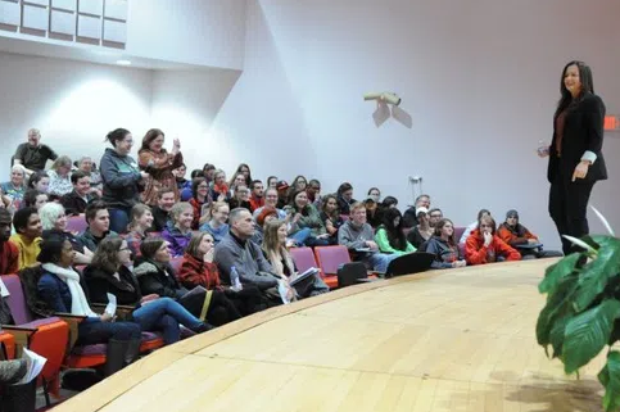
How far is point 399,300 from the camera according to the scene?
4.46 m

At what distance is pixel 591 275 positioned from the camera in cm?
235

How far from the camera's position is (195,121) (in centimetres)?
1301

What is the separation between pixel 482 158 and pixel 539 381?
27.8ft

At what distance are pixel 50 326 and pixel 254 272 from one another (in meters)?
1.80

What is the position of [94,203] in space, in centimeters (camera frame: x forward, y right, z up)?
(580, -133, 2)

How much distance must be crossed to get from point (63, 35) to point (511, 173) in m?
5.54

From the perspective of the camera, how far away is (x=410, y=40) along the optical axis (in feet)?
37.7

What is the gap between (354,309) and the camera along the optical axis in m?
4.16

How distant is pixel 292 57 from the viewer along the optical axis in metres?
12.1

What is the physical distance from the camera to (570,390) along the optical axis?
2813 millimetres

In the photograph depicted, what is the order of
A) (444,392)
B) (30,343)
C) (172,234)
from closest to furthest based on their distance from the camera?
(444,392)
(30,343)
(172,234)

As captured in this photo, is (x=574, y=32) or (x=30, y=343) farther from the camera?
(x=574, y=32)

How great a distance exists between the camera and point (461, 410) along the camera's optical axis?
2605 mm

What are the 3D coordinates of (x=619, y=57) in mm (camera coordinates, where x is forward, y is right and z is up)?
(10756, 3590, 1727)

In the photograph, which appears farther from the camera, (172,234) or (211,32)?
(211,32)

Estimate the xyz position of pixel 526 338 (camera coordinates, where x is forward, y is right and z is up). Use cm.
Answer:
(356, 83, -51)

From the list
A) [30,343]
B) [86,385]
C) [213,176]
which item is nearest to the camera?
[30,343]

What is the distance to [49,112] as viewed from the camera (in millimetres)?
12243

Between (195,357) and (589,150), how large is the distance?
2685 mm

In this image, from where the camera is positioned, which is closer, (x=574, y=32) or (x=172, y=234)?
(x=172, y=234)

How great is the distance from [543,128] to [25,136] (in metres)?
6.47

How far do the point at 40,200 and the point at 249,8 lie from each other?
6.59 meters
